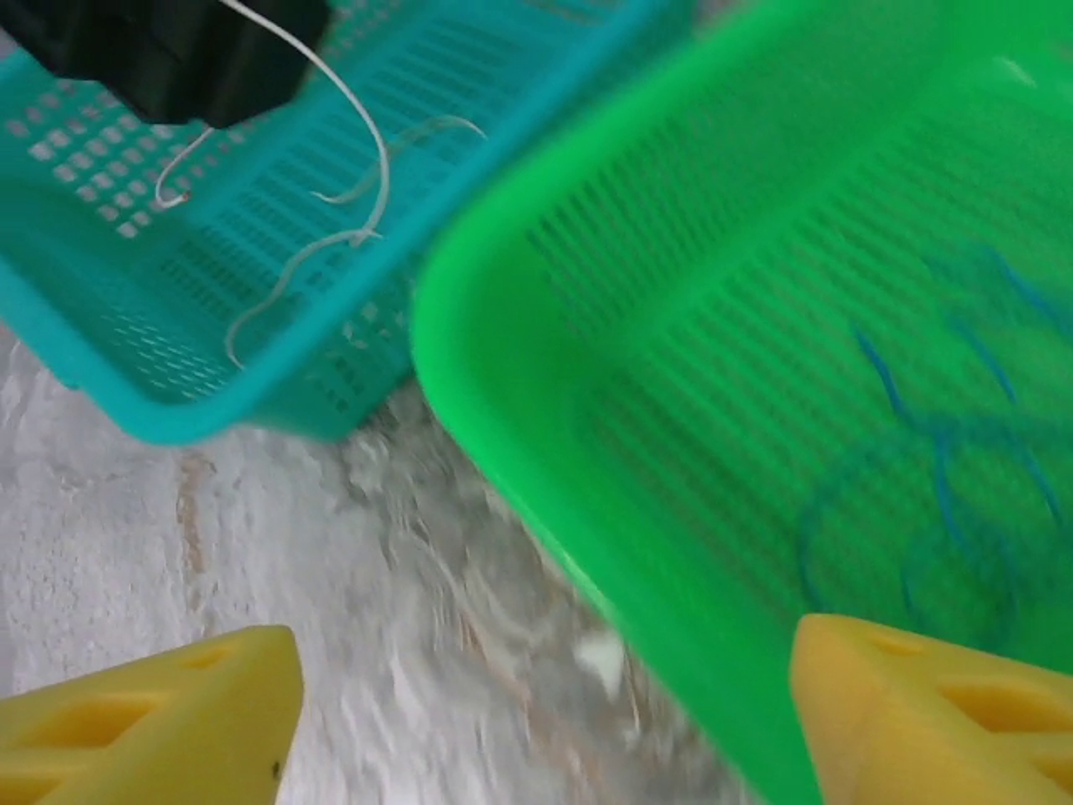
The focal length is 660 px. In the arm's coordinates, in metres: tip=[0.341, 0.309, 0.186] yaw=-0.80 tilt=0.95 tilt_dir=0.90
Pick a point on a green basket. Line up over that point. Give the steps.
Green basket: pixel (746, 336)
Spot straight below the gripper: (625, 716)
Gap right in the picture: about 0.066 m
Gap up in the picture: about 0.154 m
Picture right, in the arm's axes = (cos(yaw), sin(yaw)) = (cos(-0.80), sin(-0.80)) = (0.697, -0.717)
Picture up, in the arm's axes = (-sin(yaw), cos(yaw)) = (0.717, 0.697)
Move = gap right * picture right + gap up * picture up = 0.066 * (0.697, -0.717) + 0.154 * (0.717, 0.697) = (0.156, 0.060) m
Target = tip + move = (0.341, 0.309) + (0.156, 0.060) = (0.497, 0.369) m
Distance to move = sqrt(0.156^2 + 0.060^2) = 0.167 m
Lined up before moving (within 0.02 m)? 0.167 >= 0.02, so no
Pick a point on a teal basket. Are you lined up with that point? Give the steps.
Teal basket: pixel (463, 59)
Spot straight below the gripper: (625, 716)
Gap right in the picture: about -0.073 m
Gap up in the picture: about 0.379 m
Picture right, in the arm's axes = (cos(yaw), sin(yaw)) = (cos(-0.80), sin(-0.80)) = (0.697, -0.717)
Picture up, in the arm's axes = (-sin(yaw), cos(yaw)) = (0.717, 0.697)
Move = gap right * picture right + gap up * picture up = -0.073 * (0.697, -0.717) + 0.379 * (0.717, 0.697) = (0.221, 0.317) m
Target = tip + move = (0.341, 0.309) + (0.221, 0.317) = (0.562, 0.626) m
Distance to move = sqrt(0.221^2 + 0.317^2) = 0.386 m
Lined up (within 0.02 m)? 0.386 >= 0.02, so no
